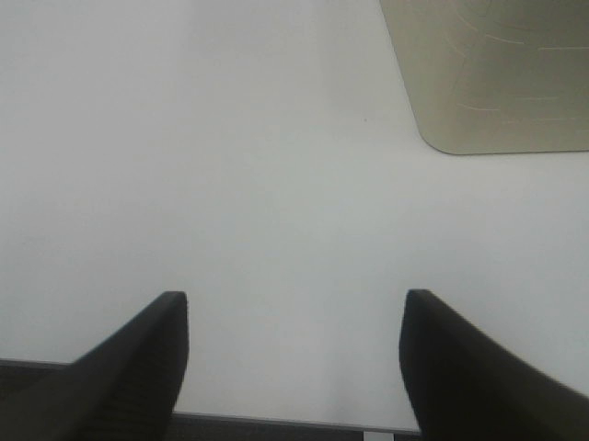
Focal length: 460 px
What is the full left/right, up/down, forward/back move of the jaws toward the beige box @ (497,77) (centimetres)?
right 15.6, up 3.7, forward 25.3
